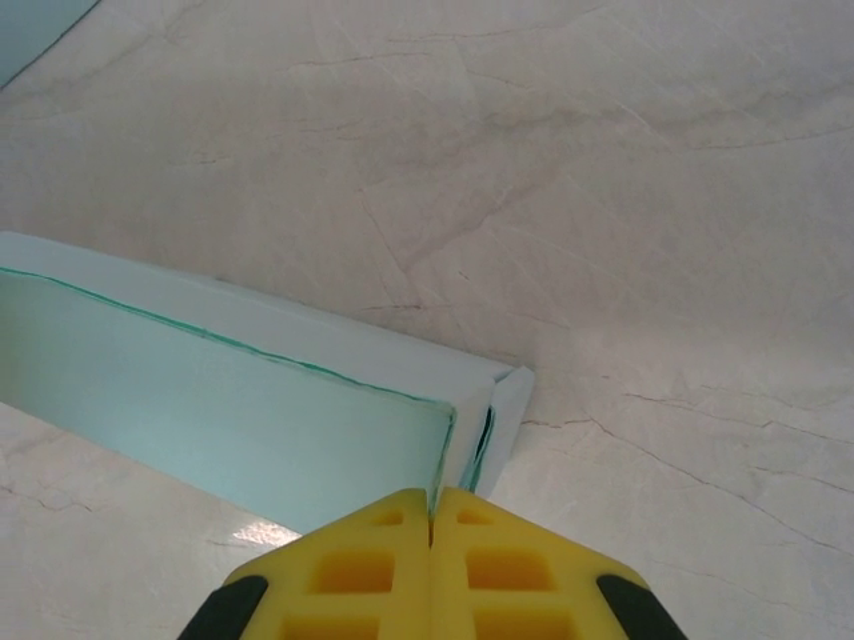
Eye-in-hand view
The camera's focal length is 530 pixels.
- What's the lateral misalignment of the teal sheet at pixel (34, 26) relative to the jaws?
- 0.199 metres left
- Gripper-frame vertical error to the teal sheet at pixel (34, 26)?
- 0.091 metres up
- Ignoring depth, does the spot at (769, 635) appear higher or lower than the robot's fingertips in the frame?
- Lower
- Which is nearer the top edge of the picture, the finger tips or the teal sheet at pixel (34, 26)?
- The teal sheet at pixel (34, 26)
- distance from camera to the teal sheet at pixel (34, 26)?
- About 0.264 metres
